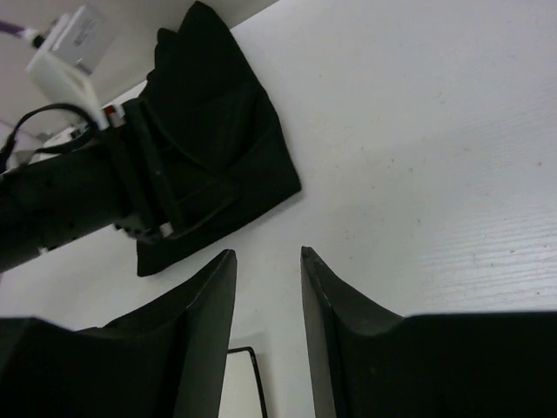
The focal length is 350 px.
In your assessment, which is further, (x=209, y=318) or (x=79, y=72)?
(x=79, y=72)

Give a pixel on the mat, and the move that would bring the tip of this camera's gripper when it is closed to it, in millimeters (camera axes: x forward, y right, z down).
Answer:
(218, 113), offset (251, -67, -133)

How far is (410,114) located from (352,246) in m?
0.126

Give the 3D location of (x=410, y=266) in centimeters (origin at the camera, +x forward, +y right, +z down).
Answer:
(25.3, 9.6, 4.1)

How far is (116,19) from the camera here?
0.514 metres

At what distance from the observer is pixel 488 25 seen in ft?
0.943

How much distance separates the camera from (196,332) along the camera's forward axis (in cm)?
8.2

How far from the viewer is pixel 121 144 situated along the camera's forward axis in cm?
22.0

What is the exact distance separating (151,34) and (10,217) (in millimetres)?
454

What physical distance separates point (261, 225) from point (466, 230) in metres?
0.176

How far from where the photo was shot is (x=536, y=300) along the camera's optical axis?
0.684 ft

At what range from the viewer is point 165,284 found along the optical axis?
1.245 feet

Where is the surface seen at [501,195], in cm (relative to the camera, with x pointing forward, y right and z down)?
(23.8, 15.5, -1.1)

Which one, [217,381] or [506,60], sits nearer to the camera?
[217,381]

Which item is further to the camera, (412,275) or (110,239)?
(110,239)

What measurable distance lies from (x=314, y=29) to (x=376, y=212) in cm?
24.7

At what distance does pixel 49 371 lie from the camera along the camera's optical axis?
3.6 cm

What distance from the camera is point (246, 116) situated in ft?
1.220
